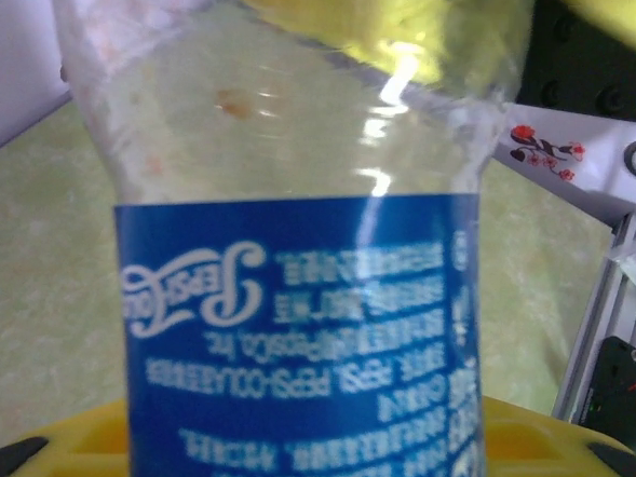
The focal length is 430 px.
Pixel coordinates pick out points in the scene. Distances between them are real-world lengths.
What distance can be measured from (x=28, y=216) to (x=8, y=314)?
11.6 centimetres

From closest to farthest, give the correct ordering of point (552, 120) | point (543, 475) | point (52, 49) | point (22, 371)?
point (543, 475)
point (22, 371)
point (52, 49)
point (552, 120)

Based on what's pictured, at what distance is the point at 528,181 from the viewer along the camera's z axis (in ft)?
2.038

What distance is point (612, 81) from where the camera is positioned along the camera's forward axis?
0.309 feet

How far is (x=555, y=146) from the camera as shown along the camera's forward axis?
24.65 inches

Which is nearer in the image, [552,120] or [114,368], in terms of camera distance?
[114,368]

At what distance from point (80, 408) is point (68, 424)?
15.75 inches

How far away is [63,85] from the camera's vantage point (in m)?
0.556

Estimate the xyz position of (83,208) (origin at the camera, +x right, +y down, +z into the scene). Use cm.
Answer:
(-27.4, -3.5, 48.8)

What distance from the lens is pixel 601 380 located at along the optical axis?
475mm

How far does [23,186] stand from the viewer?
0.488m

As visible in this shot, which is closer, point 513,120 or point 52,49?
point 52,49

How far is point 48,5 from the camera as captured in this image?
1.578 feet

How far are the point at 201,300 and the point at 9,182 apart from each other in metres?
0.563

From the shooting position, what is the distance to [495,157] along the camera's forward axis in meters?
0.675

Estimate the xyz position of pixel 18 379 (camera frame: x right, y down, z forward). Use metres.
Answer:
(-0.287, 0.135, 0.397)

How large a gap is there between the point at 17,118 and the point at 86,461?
23.99 inches

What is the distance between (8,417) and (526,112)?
2.357 ft

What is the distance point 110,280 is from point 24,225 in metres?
0.122

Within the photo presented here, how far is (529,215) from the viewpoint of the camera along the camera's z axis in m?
0.592

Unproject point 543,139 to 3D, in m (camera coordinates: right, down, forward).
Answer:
(0.333, -0.146, 0.629)

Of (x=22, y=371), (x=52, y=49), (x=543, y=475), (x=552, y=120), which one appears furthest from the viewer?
(x=552, y=120)

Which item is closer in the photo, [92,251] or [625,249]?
[92,251]
